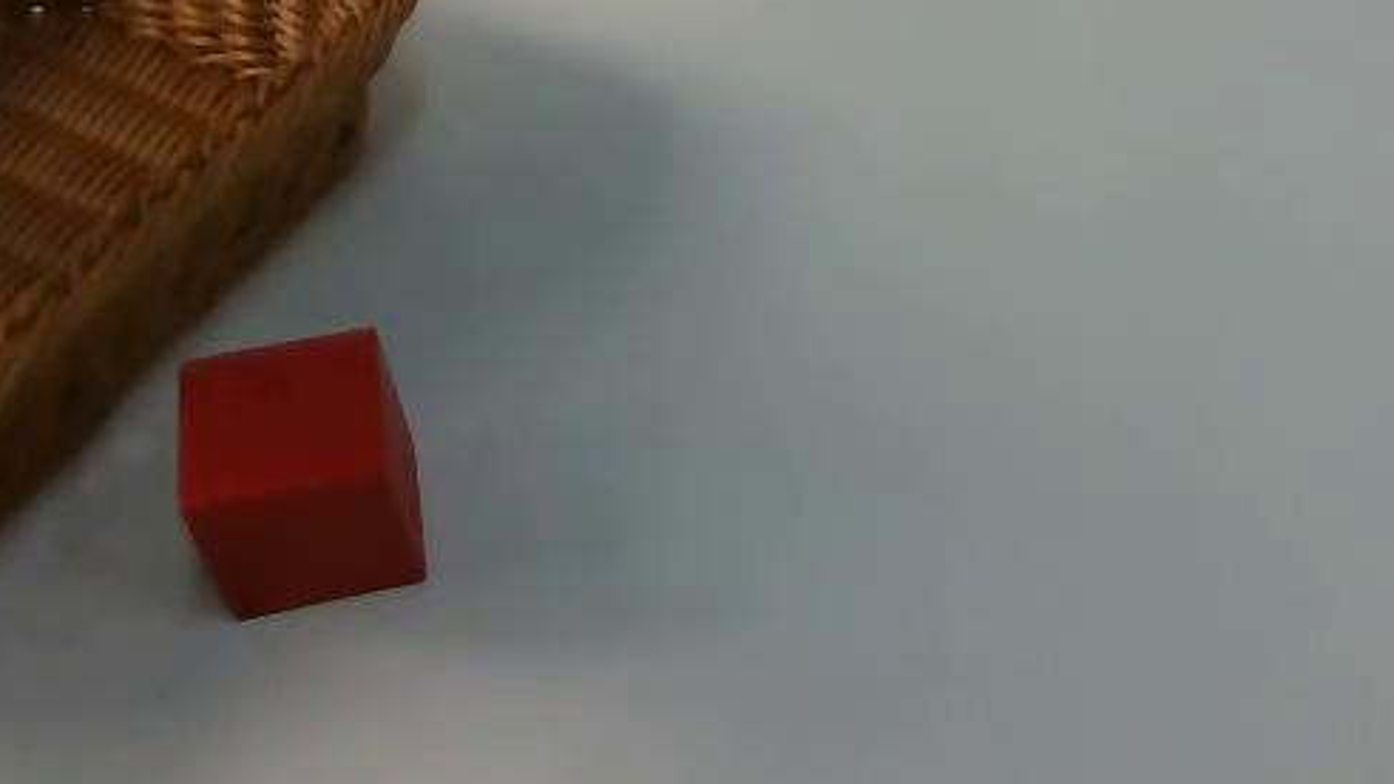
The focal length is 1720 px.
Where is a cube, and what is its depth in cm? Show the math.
Pixel: (299, 467)
Endpoints: (270, 344), (321, 603)
Size in pixels = √((321 - 270)² + (603 - 344)²) = 264 px
Physical size ≈ 6.8 cm
Depth = focal length · physical size / size in pixels = 1720 · 6.8 / 264 = 44.3 cm
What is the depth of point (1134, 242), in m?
0.54
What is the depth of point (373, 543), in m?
0.44
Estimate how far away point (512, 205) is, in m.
0.55
